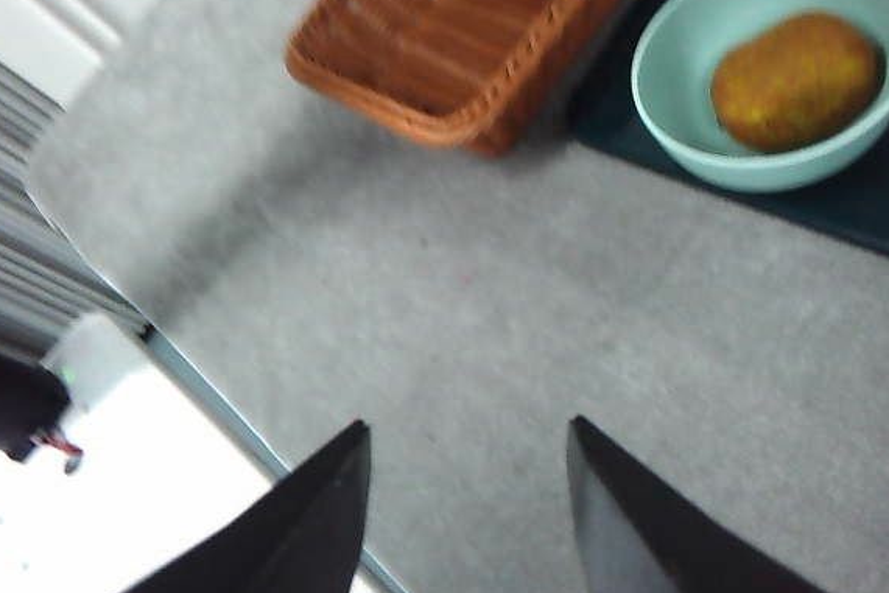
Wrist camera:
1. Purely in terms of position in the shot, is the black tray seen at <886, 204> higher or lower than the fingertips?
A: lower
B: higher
B
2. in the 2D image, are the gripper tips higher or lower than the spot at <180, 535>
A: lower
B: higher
B
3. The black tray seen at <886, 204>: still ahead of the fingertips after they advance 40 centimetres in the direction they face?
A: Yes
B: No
B
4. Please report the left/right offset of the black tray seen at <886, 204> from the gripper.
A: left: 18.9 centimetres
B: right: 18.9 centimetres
B
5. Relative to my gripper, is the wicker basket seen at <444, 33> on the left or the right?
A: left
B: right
A
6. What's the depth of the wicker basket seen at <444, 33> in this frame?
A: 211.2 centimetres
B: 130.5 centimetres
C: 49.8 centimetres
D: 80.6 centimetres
C
